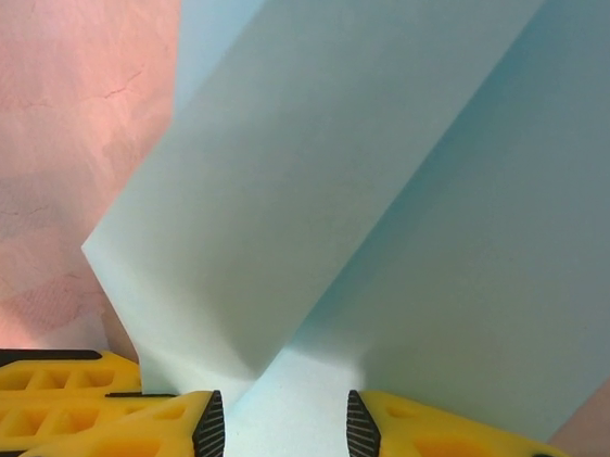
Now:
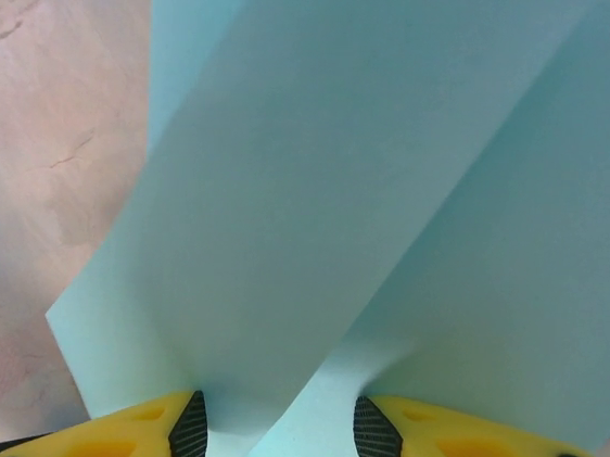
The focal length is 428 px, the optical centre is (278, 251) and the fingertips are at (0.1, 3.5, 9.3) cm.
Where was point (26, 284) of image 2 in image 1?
[73, 206]
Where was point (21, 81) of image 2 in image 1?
[89, 14]
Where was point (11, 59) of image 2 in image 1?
out of view
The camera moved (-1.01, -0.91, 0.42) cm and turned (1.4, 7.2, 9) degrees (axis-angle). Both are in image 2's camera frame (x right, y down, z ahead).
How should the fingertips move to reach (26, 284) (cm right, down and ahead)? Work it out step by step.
In image 1: (73, 206)
Lens distortion: small
With the camera's turn undone = (73, 206) rotated by (-1.4, -7.2, -9) degrees = (-1, 253)
Parallax in y = 253 − 284 = -31 px
Pixels from centre = 253 − 251 = 2 px
Depth = (focal length × move down − pixels from centre × move ahead) ÷ parallax = (428 × (-0.91) − 2 × 0.42) ÷ (-31) = (-389.48 − 0.84) ÷ (-31) = -390.32 ÷ (-31) = 12.6 cm
Right of the camera = (x − centre x) × depth ÷ focal length = (26 − 278) × 12.6 ÷ 428 = -7.4 cm
Down from the camera = (y − centre y) × depth ÷ focal length = (284 − 251) × 12.6 ÷ 428 = 1.0 cm
Offset = (right, down, depth) − fingertips = (-7.4, 1.0, 12.6) − (0.1, 3.5, 9.3) = (-7.5, -2.5, 3.3) cm
Between the fingers? no
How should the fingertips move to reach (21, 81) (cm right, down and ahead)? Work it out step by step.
In image 1: (89, 14)
Lens distortion: small
With the camera's turn undone = (89, 14) rotated by (-1.4, -7.2, -9) degrees = (-13, 49)
Parallax in x = -13 − 21 = -34 px
Pixels from centre = -13 − 278 = -291 px
Depth = (focal length × move right − pixels from centre × move ahead) ÷ parallax = (428 × (-1.01) − (-291) × 0.42) ÷ (-34) = (-432.28 − (-122.22)) ÷ (-34) = -310.06 ÷ (-34) = 9.1 cm
Right of the camera = (x − centre x) × depth ÷ focal length = (21 − 278) × 9.1 ÷ 428 = -5.5 cm
Down from the camera = (y − centre y) × depth ÷ focal length = (81 − 251) × 9.1 ÷ 428 = -3.6 cm
Offset = (right, down, depth) − fingertips = (-5.5, -3.6, 9.1) − (0.1, 3.5, 9.3) = (-5.6, -7.1, -0.2) cm
Between the fingers? no
